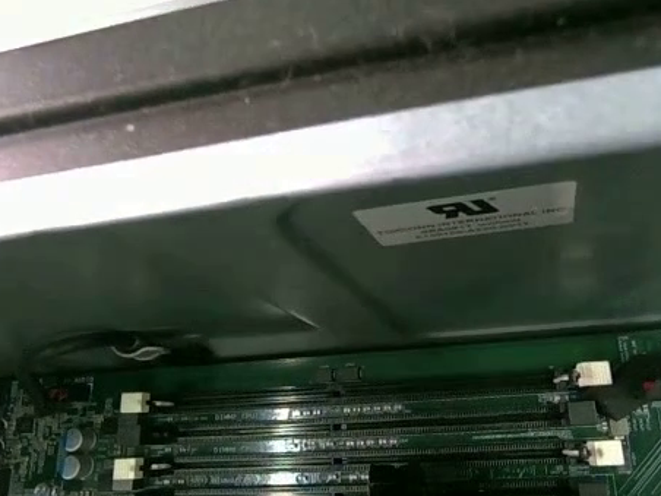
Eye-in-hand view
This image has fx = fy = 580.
I want to know how far the case wall at (x=345, y=190) is from the camera. Report lengths in cm. approx. 4.4 cm
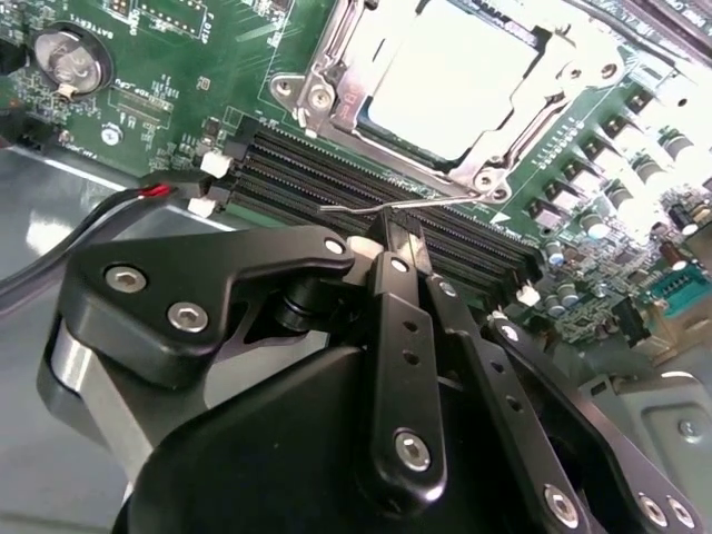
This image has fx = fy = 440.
I want to know how far the cpu cover at (x=328, y=49) is from the camera. Report lengths in cm. approx. 13.5 cm
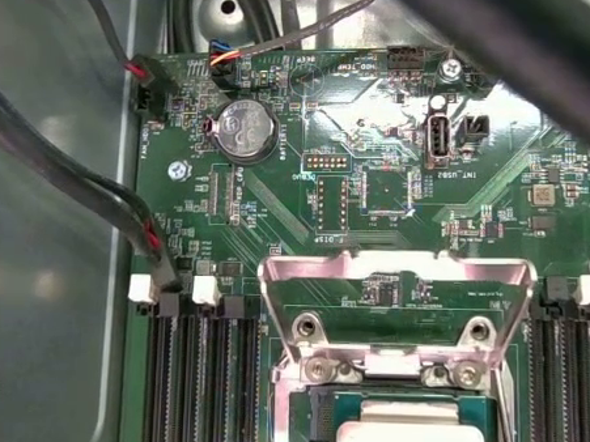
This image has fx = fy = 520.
I want to know how far pixel (x=512, y=165) is from the camera. Report lengths in cm. approx. 16.5 cm
